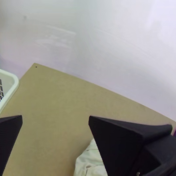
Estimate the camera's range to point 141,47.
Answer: 0.485 m
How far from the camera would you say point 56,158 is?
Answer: 0.257 m
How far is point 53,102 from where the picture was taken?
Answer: 0.375 m
